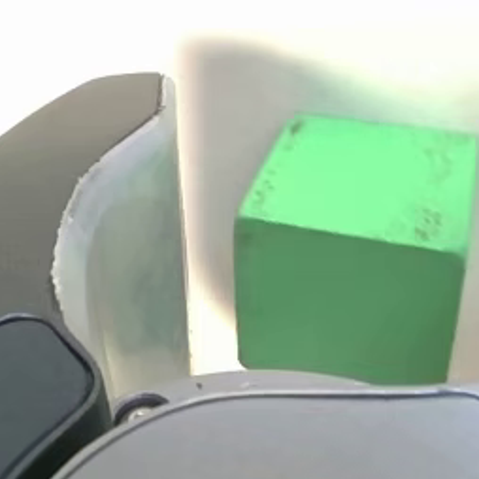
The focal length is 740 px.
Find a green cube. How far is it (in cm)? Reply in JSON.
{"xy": [351, 234], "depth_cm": 12.9}
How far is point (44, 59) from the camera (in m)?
0.185
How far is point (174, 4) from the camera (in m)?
0.164
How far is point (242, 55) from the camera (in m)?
0.164
